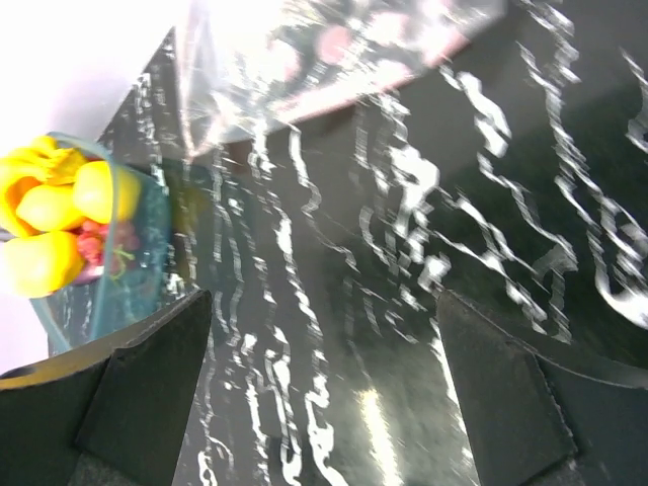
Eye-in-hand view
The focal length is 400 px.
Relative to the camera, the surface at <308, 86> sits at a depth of 32.2 cm.
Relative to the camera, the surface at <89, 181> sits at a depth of 46.8 cm.
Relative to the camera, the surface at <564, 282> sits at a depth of 19.2 cm.
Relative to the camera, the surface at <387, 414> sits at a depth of 25.4 cm.
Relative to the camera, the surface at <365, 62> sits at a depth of 28.4 cm.
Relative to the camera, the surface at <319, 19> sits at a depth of 29.1 cm.
